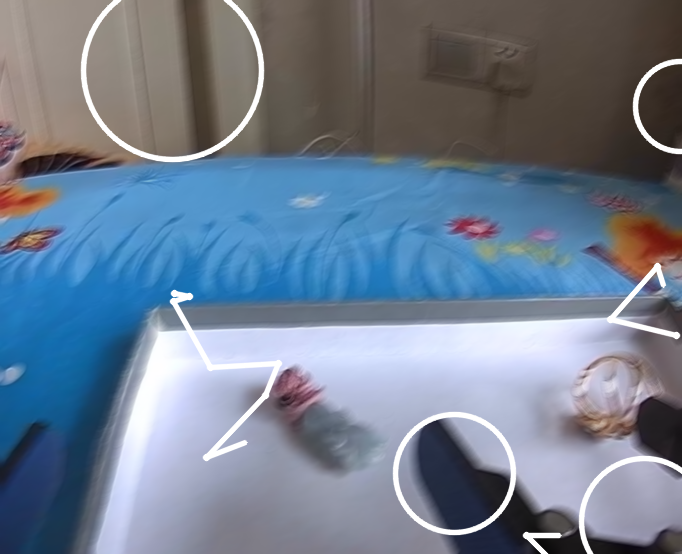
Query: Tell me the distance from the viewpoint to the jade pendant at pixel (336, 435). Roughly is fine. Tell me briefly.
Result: 0.17 meters, roughly.
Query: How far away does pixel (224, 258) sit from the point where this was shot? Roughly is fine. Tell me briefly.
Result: About 0.29 meters.
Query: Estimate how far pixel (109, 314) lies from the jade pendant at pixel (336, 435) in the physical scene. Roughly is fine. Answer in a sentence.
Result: They're about 0.15 meters apart.
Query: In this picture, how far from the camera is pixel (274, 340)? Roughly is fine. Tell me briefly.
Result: Maybe 0.21 meters.
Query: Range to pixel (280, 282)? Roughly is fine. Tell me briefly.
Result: Roughly 0.28 meters from the viewpoint.
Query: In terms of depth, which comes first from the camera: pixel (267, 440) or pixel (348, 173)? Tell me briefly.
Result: Pixel (267, 440), by the look of it.
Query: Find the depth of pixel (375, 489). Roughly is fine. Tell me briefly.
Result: Looks like 0.17 meters.
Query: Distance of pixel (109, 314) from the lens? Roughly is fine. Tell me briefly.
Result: About 0.24 meters.
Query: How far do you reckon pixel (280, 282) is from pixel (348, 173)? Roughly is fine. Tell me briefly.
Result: Best guess: 0.16 meters.
